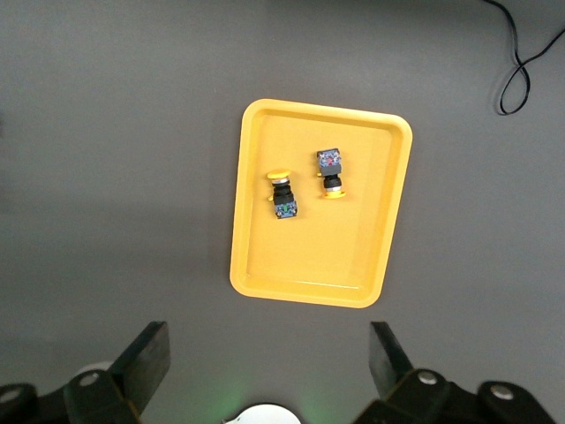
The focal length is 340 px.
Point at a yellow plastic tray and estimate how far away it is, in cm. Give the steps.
Location: (324, 255)
Opposite edges: (305, 301), (330, 107)
Size in the image = √((330 − 305)² + (301 − 107)²) = 196 px
Actual size ≈ 33.0 cm
Depth = focal length × actual size ÷ size in the image = 340 × 33.0 ÷ 196 = 57.2 cm
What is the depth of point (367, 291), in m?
0.608
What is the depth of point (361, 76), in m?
0.532
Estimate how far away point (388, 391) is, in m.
0.114
